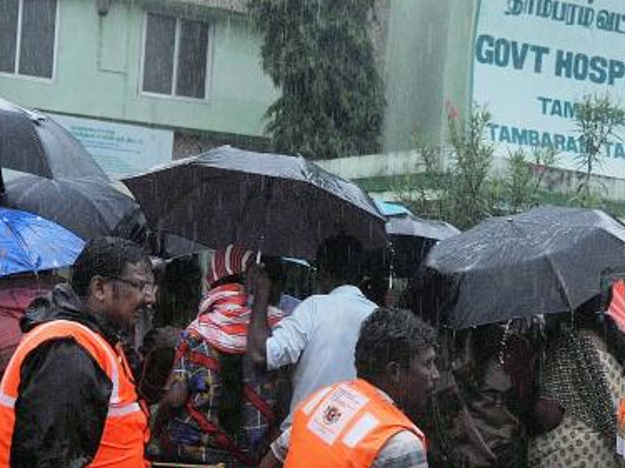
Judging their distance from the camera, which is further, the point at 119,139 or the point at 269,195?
the point at 119,139

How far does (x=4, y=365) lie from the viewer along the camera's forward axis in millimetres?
4818

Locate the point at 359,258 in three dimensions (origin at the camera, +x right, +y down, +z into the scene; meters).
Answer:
(0.23, 0.12, 5.33)

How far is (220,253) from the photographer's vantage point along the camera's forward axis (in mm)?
5190

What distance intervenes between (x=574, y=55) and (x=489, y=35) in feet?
4.30

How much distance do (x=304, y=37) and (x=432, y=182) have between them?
611 cm

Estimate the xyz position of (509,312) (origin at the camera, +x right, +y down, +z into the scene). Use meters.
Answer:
(0.82, 0.33, 4.48)

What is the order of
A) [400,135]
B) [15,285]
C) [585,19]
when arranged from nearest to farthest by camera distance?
[15,285]
[585,19]
[400,135]

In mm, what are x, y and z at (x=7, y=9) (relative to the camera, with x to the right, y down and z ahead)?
(-4298, -3198, 16687)

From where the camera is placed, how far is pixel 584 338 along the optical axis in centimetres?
473

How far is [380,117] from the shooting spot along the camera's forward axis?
17.1 metres

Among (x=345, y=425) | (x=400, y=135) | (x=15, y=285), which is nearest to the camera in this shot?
(x=345, y=425)

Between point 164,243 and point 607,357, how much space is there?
344cm

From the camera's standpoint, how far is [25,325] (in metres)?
4.05

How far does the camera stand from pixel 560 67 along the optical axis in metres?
14.7

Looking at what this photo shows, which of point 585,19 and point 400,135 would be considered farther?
point 400,135

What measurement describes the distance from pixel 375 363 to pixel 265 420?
58.1 inches

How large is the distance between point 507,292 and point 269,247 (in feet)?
4.71

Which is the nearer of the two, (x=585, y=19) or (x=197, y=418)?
(x=197, y=418)

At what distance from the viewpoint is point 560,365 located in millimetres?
4776

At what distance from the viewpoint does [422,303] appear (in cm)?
524

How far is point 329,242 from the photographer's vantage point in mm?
5310

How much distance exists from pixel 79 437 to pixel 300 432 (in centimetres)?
70
